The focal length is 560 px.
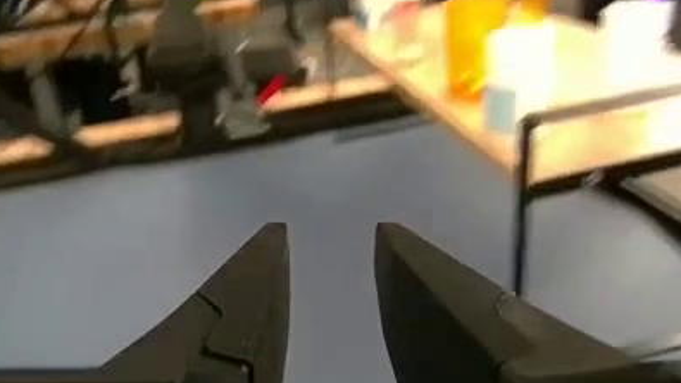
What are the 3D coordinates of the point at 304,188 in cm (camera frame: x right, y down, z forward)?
(-4.0, -0.3, 60.2)

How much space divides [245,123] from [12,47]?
4.052 ft

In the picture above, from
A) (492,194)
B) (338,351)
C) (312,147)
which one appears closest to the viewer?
(338,351)

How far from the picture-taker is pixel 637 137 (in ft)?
1.044

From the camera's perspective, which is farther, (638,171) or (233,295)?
(638,171)

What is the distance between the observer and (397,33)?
0.551m

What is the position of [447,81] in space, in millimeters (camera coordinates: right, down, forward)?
(78, -81, 420)

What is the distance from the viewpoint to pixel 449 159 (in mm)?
629

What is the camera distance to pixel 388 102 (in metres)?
0.748

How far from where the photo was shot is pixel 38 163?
2.231 ft

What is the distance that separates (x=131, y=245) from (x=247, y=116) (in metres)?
0.259

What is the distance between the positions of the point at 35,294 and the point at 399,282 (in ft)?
1.563

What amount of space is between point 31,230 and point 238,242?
237 mm

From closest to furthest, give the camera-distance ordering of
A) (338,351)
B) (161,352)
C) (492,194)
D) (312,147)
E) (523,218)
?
(161,352) → (523,218) → (338,351) → (492,194) → (312,147)

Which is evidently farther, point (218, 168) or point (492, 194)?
point (218, 168)

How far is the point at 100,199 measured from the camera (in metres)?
0.621

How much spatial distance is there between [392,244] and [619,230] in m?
0.447

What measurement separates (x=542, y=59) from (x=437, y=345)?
0.831 ft

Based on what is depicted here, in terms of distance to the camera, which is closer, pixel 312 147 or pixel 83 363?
pixel 83 363

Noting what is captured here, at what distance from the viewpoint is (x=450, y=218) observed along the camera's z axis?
53.0 centimetres

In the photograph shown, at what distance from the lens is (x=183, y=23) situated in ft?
2.049

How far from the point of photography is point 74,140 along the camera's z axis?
0.656m

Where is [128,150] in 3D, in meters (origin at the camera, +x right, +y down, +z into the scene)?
(-0.265, -0.051, 0.682)
